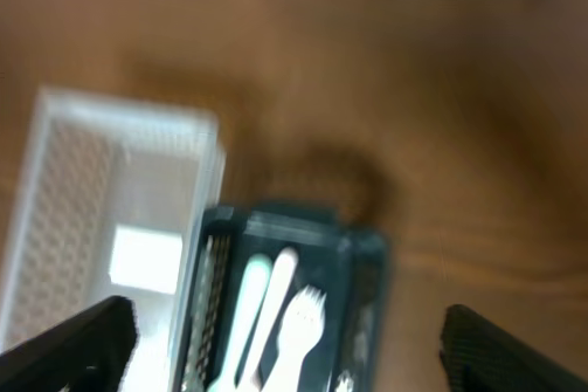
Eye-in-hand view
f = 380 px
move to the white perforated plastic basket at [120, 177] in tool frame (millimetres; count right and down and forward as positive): [-148, 57, 239]
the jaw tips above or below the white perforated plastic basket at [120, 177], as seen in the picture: below
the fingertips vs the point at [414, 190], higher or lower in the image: lower
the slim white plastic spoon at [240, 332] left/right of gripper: left
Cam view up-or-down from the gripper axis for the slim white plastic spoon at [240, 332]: down
